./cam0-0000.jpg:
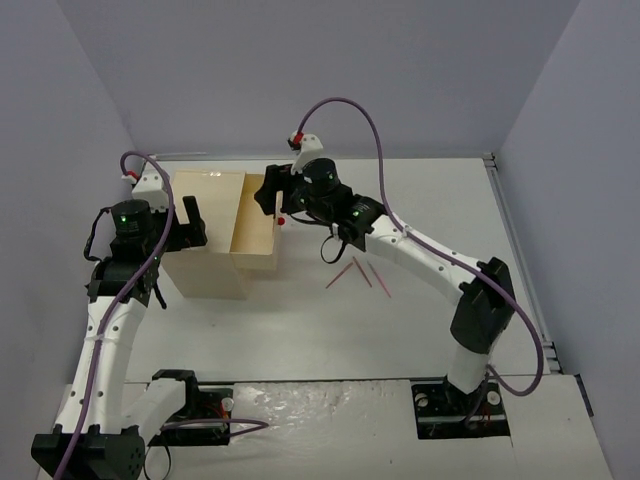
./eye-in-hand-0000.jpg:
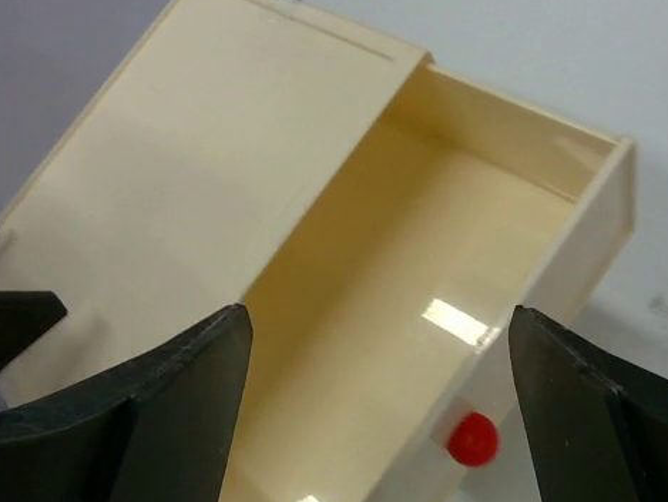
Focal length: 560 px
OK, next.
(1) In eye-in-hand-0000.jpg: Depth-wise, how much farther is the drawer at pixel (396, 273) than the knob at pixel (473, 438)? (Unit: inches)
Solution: Roughly 3.0 inches.
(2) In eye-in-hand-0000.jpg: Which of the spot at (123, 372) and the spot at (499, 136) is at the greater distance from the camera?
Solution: The spot at (499, 136).
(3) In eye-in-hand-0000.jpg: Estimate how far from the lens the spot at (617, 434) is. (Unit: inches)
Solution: Roughly 3.0 inches.
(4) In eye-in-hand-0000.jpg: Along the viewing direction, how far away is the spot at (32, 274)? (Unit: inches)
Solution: Roughly 11.4 inches.
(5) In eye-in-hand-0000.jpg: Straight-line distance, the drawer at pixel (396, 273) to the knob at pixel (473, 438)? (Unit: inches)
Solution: Roughly 3.8 inches.
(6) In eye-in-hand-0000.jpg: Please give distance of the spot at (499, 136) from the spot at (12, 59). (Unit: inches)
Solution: Roughly 18.0 inches.
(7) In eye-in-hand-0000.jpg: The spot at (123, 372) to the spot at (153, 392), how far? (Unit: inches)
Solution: Roughly 0.4 inches.
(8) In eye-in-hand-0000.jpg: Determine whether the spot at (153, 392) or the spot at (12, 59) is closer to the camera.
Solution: The spot at (153, 392).
